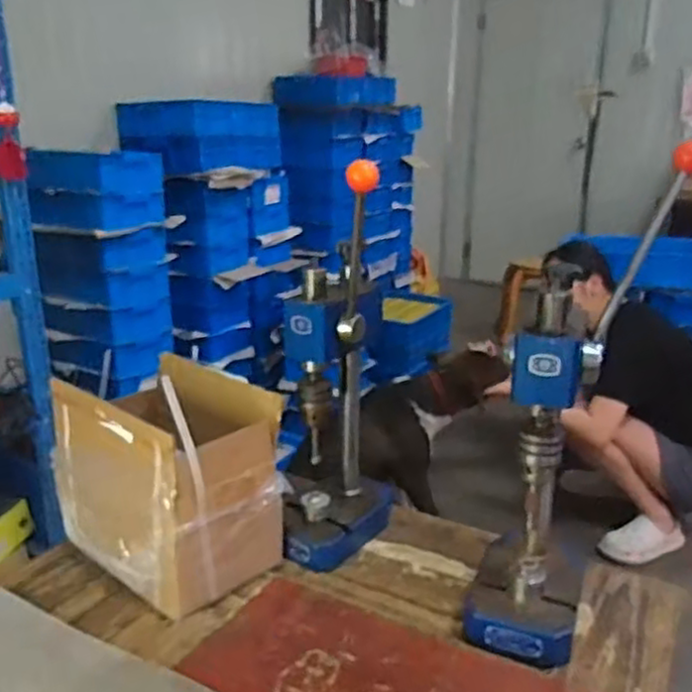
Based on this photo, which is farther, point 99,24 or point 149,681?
point 99,24

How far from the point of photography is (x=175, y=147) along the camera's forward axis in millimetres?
2201

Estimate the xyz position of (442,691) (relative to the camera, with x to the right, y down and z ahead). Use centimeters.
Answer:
(10.0, 35.8, 73.5)

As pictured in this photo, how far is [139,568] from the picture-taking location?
34.81 inches

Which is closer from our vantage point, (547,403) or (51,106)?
(547,403)

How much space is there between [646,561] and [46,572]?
154.7cm

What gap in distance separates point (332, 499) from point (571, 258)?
124.6cm

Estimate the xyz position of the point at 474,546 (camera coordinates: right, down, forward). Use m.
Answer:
(0.187, 0.293, 1.033)

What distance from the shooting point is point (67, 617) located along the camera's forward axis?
871mm

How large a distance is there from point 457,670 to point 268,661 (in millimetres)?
205

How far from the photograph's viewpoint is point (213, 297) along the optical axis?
2317 millimetres

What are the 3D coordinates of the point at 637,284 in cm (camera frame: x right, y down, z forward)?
(86.1, -18.3, 208.9)

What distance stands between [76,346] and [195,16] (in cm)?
125.8

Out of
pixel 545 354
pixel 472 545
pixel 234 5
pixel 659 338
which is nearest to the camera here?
pixel 545 354

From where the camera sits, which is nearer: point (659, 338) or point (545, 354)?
point (545, 354)

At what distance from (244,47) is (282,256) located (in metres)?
0.829

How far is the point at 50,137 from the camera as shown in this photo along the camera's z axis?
81.68 inches

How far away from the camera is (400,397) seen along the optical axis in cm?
179.2

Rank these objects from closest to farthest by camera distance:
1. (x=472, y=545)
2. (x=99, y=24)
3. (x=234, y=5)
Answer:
1. (x=472, y=545)
2. (x=99, y=24)
3. (x=234, y=5)

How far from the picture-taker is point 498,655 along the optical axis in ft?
2.642

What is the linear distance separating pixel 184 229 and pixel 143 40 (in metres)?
0.647

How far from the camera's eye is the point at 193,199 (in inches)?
85.42

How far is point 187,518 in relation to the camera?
0.819 meters
